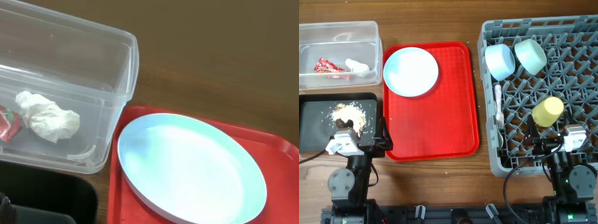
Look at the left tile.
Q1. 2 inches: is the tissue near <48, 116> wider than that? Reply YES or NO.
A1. YES

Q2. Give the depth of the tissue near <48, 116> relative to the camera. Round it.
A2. 30 centimetres

